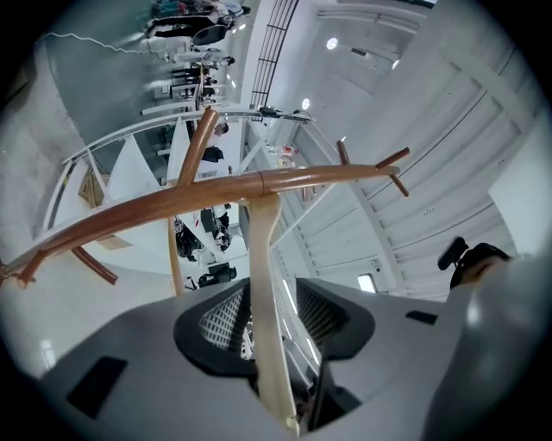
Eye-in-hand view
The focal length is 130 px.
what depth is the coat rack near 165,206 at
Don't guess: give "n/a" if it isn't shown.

around 0.11 metres

